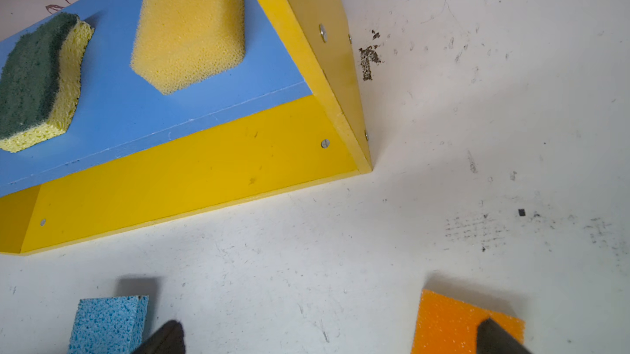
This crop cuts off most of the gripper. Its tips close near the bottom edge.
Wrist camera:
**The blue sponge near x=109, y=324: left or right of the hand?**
Left

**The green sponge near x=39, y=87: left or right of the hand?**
Left

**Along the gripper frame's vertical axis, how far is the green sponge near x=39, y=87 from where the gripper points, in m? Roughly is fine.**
0.04 m up

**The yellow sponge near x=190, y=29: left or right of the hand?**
Left

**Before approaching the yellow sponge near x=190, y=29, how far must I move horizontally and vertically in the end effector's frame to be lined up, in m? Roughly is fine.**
0.09 m left / 0.08 m up

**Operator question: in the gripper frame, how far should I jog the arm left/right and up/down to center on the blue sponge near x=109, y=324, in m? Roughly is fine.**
0.22 m left / 0.17 m down

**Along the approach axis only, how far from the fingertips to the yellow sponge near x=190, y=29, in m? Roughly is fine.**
~0.13 m

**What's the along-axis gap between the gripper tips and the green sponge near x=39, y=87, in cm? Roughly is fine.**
~16 cm

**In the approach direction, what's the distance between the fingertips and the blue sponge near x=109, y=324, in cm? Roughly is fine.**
~13 cm

